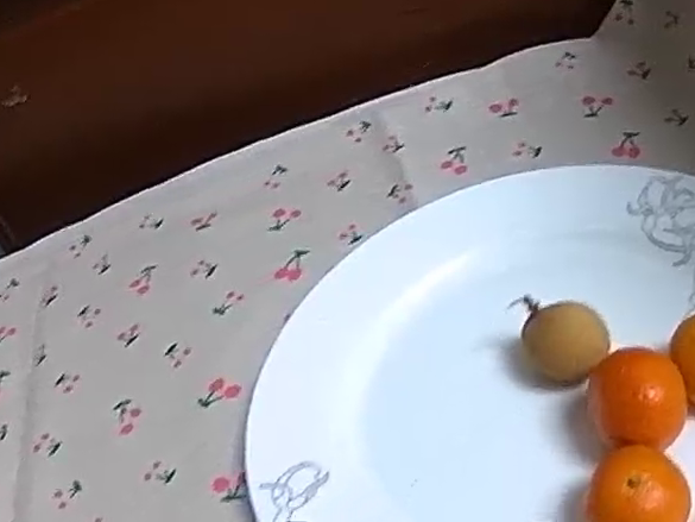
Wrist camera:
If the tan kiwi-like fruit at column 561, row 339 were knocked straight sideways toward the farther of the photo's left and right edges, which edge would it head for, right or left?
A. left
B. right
A. left
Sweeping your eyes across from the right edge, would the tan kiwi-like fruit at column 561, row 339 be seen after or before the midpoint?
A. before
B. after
A. before
